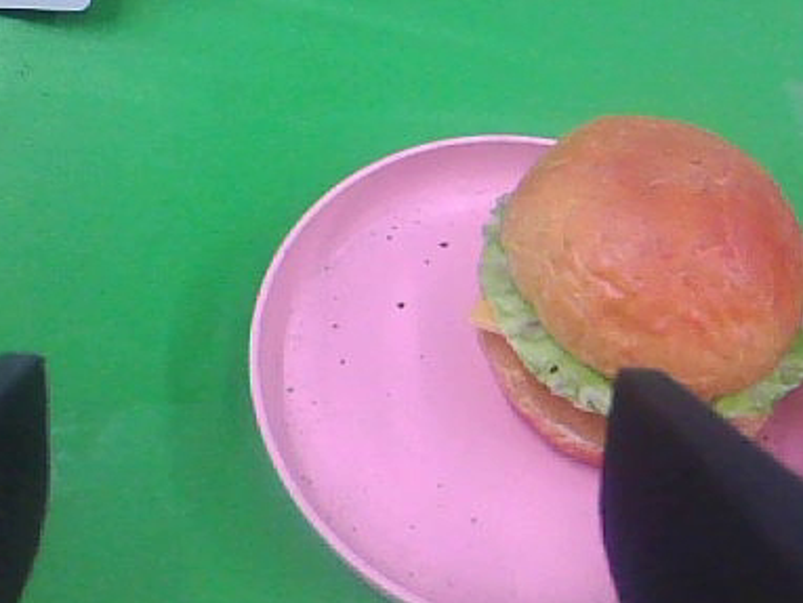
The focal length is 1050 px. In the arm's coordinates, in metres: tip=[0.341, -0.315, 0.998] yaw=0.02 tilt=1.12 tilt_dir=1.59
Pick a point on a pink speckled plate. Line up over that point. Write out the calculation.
Pink speckled plate: pixel (379, 410)
Where the gripper would land: below the picture
Offset right in the picture ≈ 0.025 m
Offset up in the picture ≈ 0.145 m
Picture right, in the arm's axes = (cos(yaw), sin(yaw)) = (cos(0.02), sin(0.02)) = (1.000, 0.020)
Picture up, in the arm's axes = (-sin(yaw), cos(yaw)) = (-0.020, 1.000)
Move = offset right × picture right + offset up × picture up = 0.025 × (1.000, 0.020) + 0.145 × (-0.020, 1.000) = (0.022, 0.145) m
Target = tip + move = (0.341, -0.315) + (0.022, 0.145) = (0.363, -0.170) m
Length of the move = √(0.022² + 0.145²) = 0.147 m
Lined up before moving (within 0.02 m)? 0.147 ≥ 0.02, so no
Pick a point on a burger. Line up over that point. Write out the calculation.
Burger: pixel (648, 265)
Where the gripper would land: below the picture
Offset right in the picture ≈ 0.102 m
Offset up in the picture ≈ 0.139 m
Picture right, in the arm's axes = (cos(yaw), sin(yaw)) = (cos(0.02), sin(0.02)) = (1.000, 0.020)
Picture up, in the arm's axes = (-sin(yaw), cos(yaw)) = (-0.020, 1.000)
Move = offset right × picture right + offset up × picture up = 0.102 × (1.000, 0.020) + 0.139 × (-0.020, 1.000) = (0.099, 0.141) m
Target = tip + move = (0.341, -0.315) + (0.099, 0.141) = (0.440, -0.174) m
Length of the move = √(0.099² + 0.141²) = 0.172 m
Lined up before moving (within 0.02 m)? 0.172 ≥ 0.02, so no
